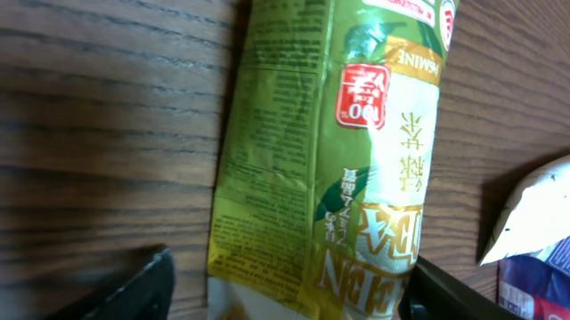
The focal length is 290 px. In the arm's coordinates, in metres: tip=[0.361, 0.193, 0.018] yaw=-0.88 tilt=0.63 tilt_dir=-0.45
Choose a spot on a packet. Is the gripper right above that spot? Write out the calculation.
Packet: pixel (325, 164)
Spot straight below the gripper: (281, 264)
Offset right in the image ≈ 0.004 m
Offset up in the image ≈ 0.036 m
Image right, in the arm's axes = (cos(yaw), sin(yaw)) = (cos(-0.88), sin(-0.88)) = (0.637, -0.771)
Image up, in the arm's axes = (-sin(yaw), cos(yaw)) = (0.771, 0.637)
Move = offset right × image right + offset up × image up = 0.004 × (0.637, -0.771) + 0.036 × (0.771, 0.637) = (0.030, 0.020) m
Target = tip + move = (0.361, 0.193) + (0.030, 0.020) = (0.391, 0.213) m
Length of the move = √(0.030² + 0.020²) = 0.036 m
Lined up (within 0.02 m)? 0.036 ≥ 0.02, so no
